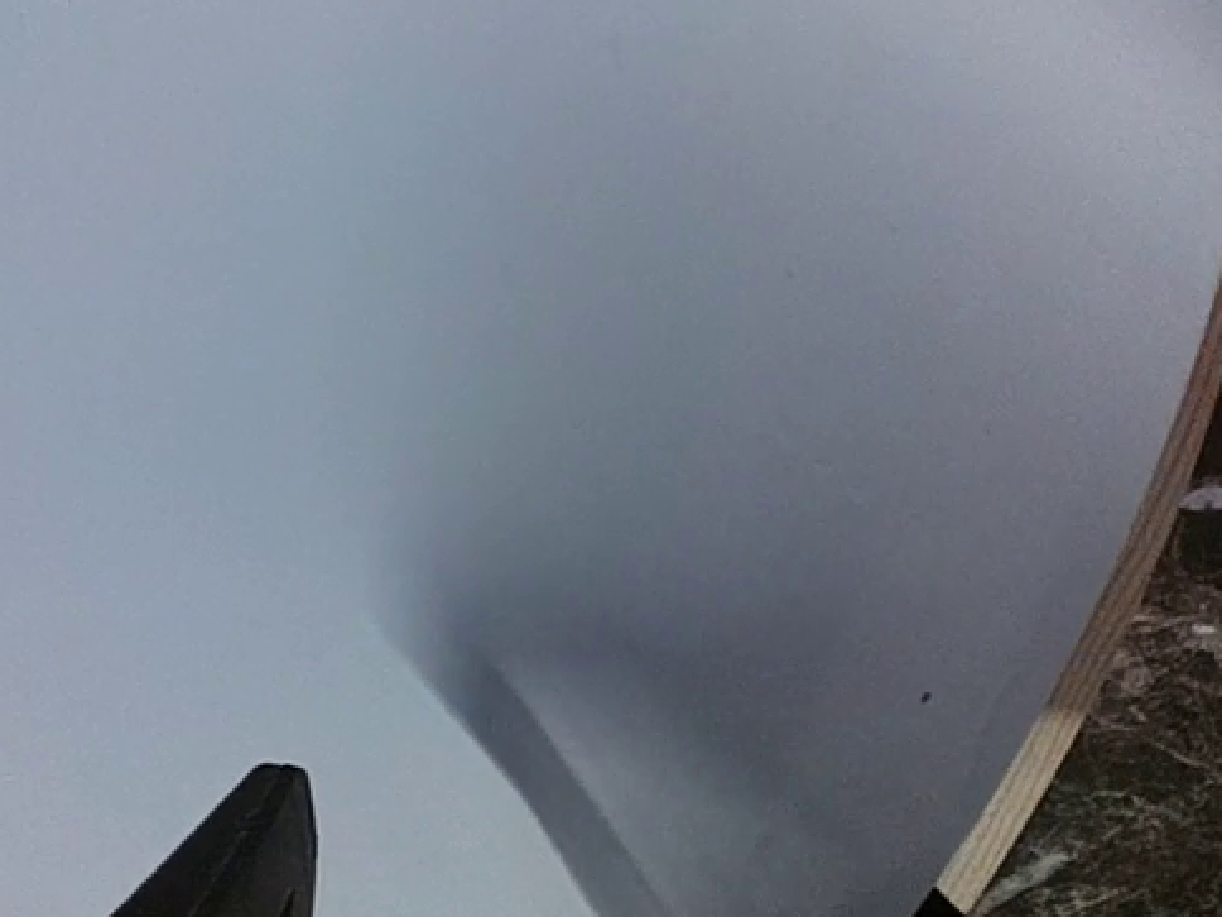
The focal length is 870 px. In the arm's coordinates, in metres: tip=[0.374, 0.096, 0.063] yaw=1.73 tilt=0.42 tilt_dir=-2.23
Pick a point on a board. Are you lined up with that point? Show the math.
Board: pixel (632, 223)
Where the gripper would land: (606, 671)
Gap right in the image ~ 0.003 m
Gap up in the image ~ 0.068 m
Image right, in the arm's axes = (cos(yaw), sin(yaw)) = (cos(1.73), sin(1.73)) = (-0.159, 0.987)
Image up, in the arm's axes = (-sin(yaw), cos(yaw)) = (-0.987, -0.159)
Move = gap right * image right + gap up * image up = 0.003 * (-0.159, 0.987) + 0.068 * (-0.987, -0.159) = (-0.068, -0.008) m
Target = tip + move = (0.374, 0.096) + (-0.068, -0.008) = (0.306, 0.088) m
Length of the move = sqrt((-0.068)**2 + (-0.008)**2) = 0.068 m
Lined up (within 0.02 m)? 0.068 >= 0.02, so no
